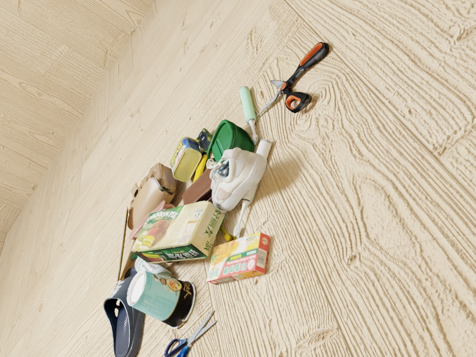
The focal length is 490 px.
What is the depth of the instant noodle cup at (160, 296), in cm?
107.1
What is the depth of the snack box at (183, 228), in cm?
112.9
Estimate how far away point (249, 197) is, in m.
1.028
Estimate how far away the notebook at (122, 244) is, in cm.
140.4
